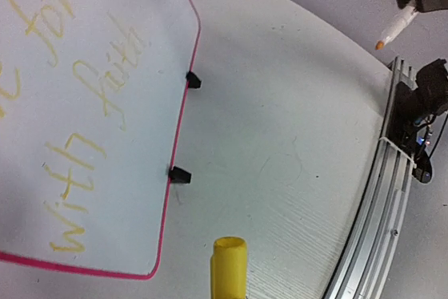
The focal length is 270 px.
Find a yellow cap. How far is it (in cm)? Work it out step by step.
Position in the image: (229, 256)
Opposite edges: (211, 292), (245, 292)
Size in pixels = 245 - 211 = 34 px
Actual size ≈ 1.1 cm
Depth = focal length × actual size / size in pixels = 270 × 1.1 / 34 = 8.7 cm
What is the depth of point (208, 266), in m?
0.336
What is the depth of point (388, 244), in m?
0.385
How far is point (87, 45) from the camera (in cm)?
18.7
